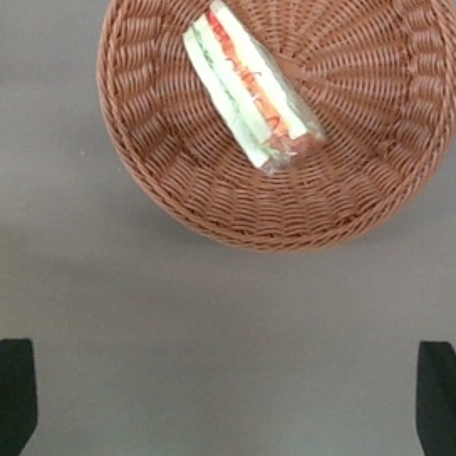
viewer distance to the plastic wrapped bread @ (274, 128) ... 45.8 centimetres
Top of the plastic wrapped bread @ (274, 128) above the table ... 13.0 centimetres
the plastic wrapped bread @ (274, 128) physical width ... 5.4 centimetres
